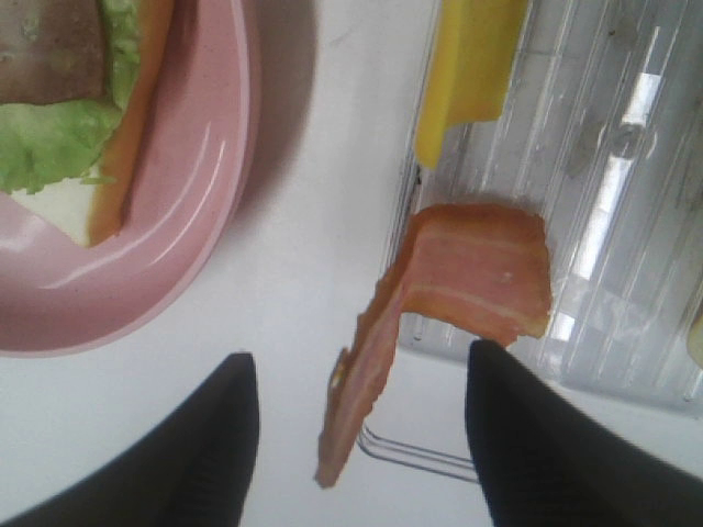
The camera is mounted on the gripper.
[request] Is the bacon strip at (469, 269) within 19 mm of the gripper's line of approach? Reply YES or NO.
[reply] NO
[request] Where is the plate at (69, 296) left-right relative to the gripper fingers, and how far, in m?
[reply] 0.108 m left
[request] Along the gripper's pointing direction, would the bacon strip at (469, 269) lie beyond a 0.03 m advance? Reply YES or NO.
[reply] YES
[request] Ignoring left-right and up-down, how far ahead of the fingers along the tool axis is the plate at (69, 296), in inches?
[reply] 3.7 in
